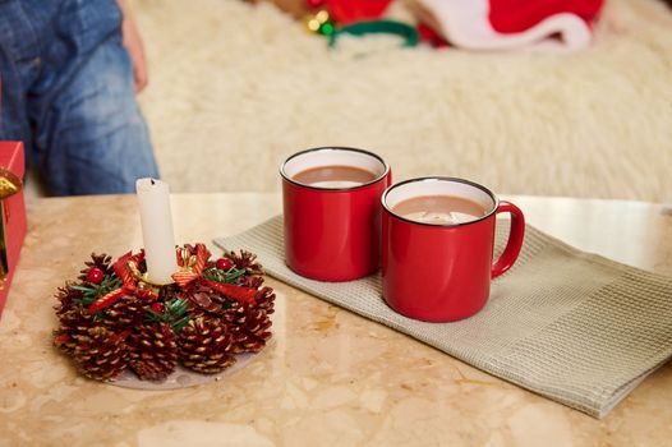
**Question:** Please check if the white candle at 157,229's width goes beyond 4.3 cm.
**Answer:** no

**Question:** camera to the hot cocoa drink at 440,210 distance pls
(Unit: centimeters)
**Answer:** 110.2 cm

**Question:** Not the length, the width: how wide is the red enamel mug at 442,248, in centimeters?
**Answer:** 9.7 cm

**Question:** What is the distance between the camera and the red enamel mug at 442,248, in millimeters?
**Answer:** 1046 mm

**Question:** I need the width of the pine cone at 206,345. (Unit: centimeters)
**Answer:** 4.0 cm

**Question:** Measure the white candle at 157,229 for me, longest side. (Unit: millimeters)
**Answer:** 74 mm

